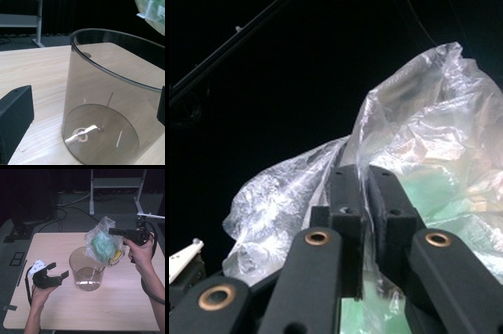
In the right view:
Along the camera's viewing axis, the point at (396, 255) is 8 cm out.
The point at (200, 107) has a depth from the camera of 98 cm.
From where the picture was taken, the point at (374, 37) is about 134 cm away.
